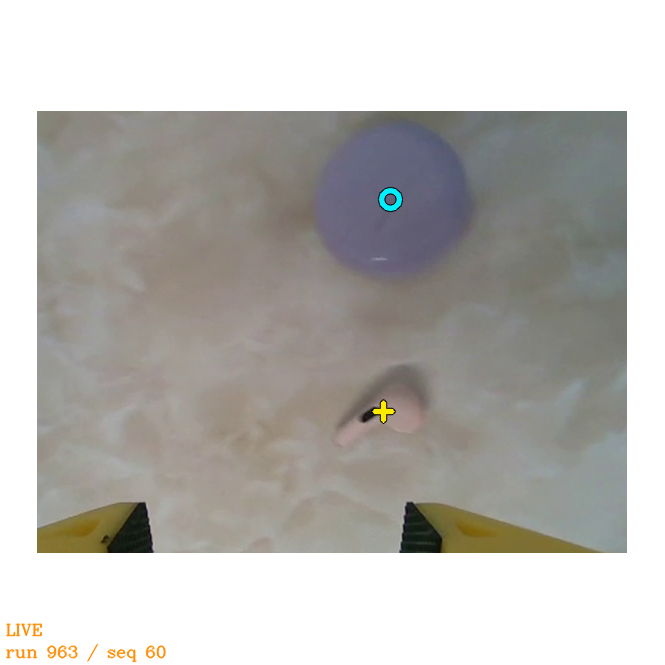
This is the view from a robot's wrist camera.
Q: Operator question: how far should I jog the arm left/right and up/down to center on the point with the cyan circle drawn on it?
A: Right by 3.5 centimeters, then up by 3.9 centimeters.
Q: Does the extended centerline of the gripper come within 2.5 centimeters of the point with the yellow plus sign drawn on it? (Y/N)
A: N.
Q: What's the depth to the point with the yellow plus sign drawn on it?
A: About 17.9 centimeters.
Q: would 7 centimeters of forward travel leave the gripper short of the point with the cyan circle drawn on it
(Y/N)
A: Y.
